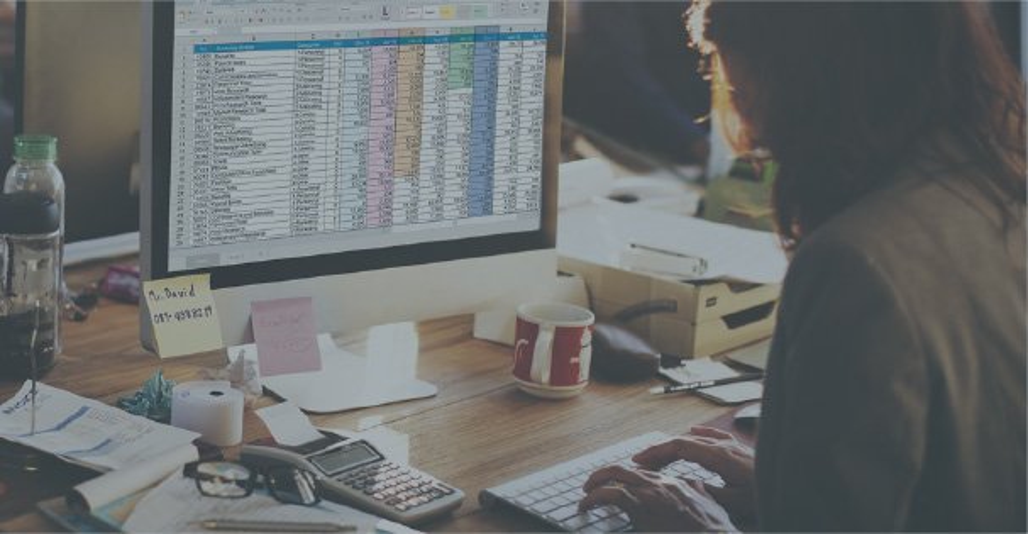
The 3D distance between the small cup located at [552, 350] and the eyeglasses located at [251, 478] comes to 0.4 metres.
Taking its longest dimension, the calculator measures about 0.2 metres.
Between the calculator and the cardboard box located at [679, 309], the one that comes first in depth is the calculator.
